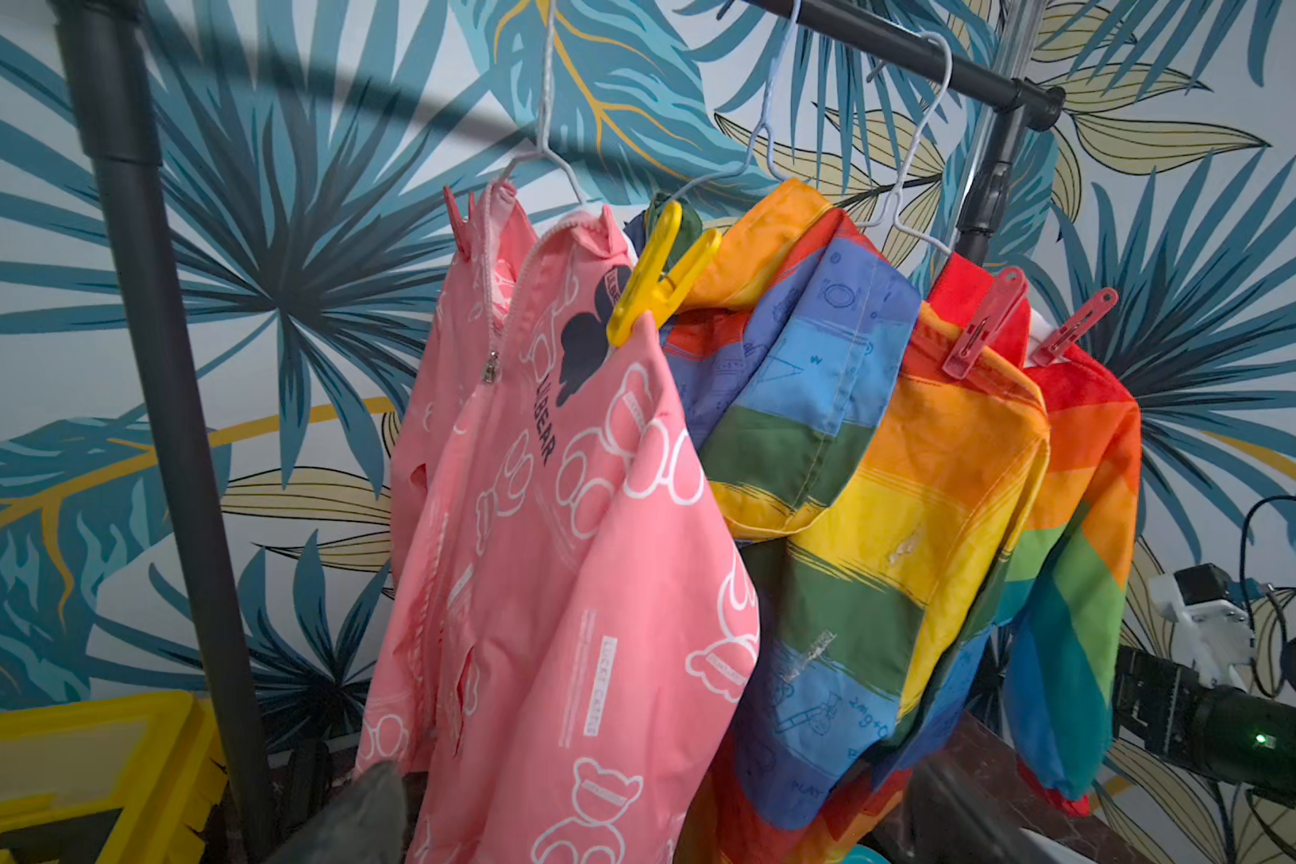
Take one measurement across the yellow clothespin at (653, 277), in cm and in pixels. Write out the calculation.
Real size ≈ 2.2 cm
Endpoints: (634, 268), (686, 294)
Apparent size = √((686 − 634)² + (294 − 268)²) = 58 px
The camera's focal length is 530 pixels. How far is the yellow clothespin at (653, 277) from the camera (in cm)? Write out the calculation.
Distance = focal length × real size ÷ apparent size = 530 × 2.2 ÷ 58 = 20.1 cm
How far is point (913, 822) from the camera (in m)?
0.084
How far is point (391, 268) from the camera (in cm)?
51.4
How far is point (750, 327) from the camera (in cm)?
32.8
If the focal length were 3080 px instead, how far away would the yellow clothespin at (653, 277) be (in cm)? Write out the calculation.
Distance = focal length × real size ÷ apparent size = 3080 × 2.2 ÷ 58 = 116.8 cm
